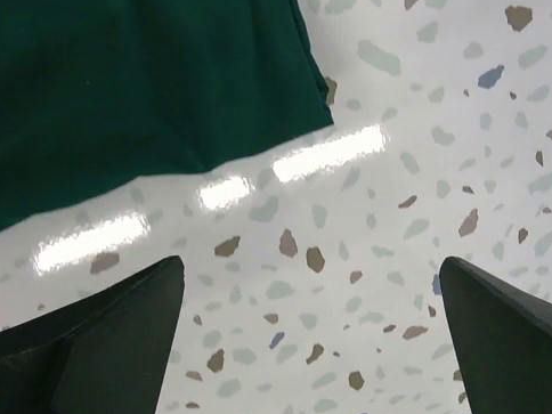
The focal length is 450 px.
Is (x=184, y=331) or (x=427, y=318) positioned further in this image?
(x=427, y=318)

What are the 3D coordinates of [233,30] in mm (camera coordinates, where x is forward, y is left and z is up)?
(249, 23, 96)

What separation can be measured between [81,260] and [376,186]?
0.19 m

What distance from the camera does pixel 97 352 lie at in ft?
0.31

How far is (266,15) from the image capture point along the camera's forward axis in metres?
0.25

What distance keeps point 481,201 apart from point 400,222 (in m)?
0.06

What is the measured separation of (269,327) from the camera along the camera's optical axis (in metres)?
0.33

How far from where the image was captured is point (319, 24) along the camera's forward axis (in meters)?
0.26

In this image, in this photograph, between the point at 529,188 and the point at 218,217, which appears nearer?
the point at 218,217

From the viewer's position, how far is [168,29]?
0.799 feet

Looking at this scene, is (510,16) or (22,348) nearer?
(22,348)

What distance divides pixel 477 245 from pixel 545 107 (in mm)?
108

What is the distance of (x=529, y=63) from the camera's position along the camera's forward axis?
0.919 ft

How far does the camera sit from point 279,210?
29.4cm

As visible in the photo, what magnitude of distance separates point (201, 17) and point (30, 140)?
0.12 metres

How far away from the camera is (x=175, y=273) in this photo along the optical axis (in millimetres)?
144

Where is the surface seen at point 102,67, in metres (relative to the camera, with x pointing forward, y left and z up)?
(0.247, 0.092, 0.074)

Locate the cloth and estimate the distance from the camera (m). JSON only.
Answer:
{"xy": [113, 59], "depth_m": 0.246}
